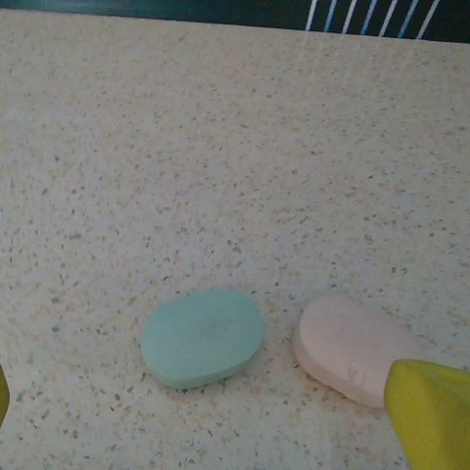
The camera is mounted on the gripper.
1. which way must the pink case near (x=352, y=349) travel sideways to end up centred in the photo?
Left
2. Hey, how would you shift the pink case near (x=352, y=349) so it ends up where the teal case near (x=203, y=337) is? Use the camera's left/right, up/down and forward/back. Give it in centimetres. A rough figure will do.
7 cm left, then 0 cm up, then 0 cm forward
